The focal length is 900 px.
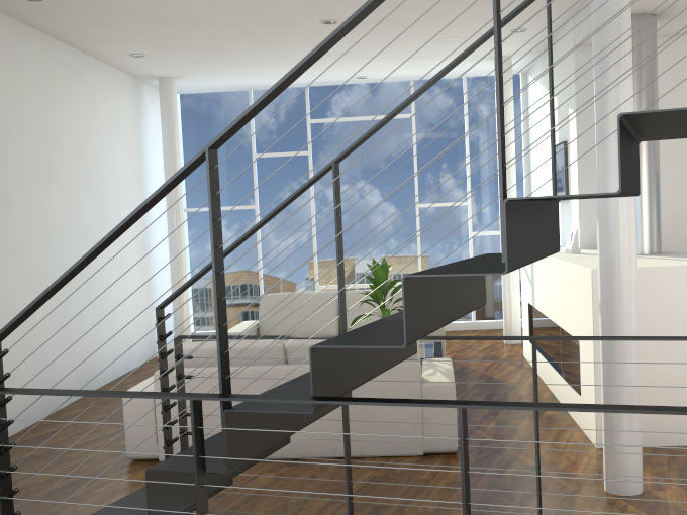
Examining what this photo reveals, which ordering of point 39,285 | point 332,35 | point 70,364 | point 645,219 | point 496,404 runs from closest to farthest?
1. point 496,404
2. point 332,35
3. point 645,219
4. point 39,285
5. point 70,364

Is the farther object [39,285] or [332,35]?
[39,285]

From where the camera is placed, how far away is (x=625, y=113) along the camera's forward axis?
1892 millimetres

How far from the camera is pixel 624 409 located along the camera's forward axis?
1.87 m

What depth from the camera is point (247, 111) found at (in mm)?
2201

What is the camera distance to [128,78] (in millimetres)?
7459

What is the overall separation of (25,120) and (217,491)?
10.3 ft

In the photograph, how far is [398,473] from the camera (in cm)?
393

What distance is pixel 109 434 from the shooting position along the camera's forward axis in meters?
4.94

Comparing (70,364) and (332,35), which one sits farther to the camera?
(70,364)

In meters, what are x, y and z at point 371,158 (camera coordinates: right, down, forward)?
(0.27, -0.95, 8.63)

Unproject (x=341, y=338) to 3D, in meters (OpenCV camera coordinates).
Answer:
(0.00, 0.21, 2.28)

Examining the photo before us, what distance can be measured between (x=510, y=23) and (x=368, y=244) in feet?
10.0

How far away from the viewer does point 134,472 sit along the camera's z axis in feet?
13.6

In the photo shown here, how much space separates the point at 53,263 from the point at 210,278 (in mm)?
3133

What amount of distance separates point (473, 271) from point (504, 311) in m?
5.59

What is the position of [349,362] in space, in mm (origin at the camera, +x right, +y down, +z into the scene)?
(15, 284, 2424)

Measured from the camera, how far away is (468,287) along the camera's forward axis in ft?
8.89

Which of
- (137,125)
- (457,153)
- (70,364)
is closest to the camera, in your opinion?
(70,364)

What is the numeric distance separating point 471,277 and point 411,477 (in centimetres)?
143

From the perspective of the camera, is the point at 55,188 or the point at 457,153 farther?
the point at 457,153

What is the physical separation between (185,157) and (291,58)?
2.12 m

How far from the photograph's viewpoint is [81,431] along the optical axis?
5.05 metres
